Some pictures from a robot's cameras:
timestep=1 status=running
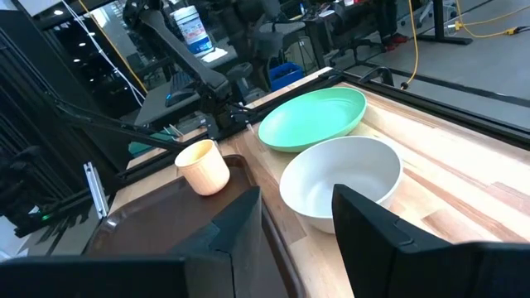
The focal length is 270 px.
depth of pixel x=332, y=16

around 227.5 cm

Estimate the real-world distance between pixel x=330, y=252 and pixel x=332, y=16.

around 235.0 cm

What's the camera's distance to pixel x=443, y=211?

around 33.6 cm

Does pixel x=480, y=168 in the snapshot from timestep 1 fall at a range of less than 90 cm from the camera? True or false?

true

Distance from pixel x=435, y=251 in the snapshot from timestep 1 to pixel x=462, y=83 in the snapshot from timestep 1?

around 276.4 cm

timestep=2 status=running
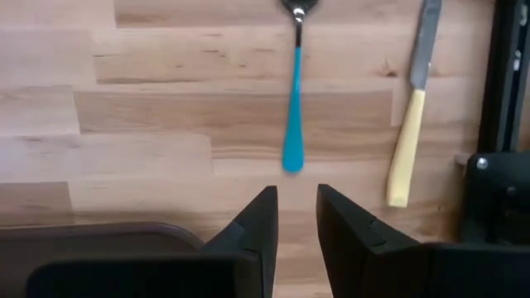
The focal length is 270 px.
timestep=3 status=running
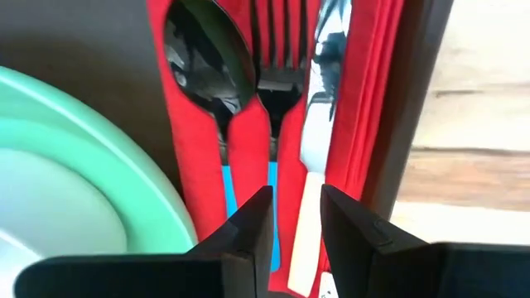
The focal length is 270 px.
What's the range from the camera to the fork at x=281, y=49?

around 12.7 cm

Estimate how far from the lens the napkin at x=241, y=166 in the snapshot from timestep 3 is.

around 16.5 cm

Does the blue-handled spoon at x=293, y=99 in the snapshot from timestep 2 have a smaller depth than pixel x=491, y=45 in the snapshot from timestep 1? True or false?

true

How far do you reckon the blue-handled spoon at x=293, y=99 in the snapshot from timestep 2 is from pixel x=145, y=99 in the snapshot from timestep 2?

around 13.5 cm

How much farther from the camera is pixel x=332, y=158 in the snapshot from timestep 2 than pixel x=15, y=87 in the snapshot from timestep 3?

13.5 cm

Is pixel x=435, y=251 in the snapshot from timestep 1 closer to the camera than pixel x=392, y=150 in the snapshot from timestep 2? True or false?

true

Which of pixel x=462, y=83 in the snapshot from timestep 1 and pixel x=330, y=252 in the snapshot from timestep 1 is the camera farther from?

pixel x=462, y=83 in the snapshot from timestep 1

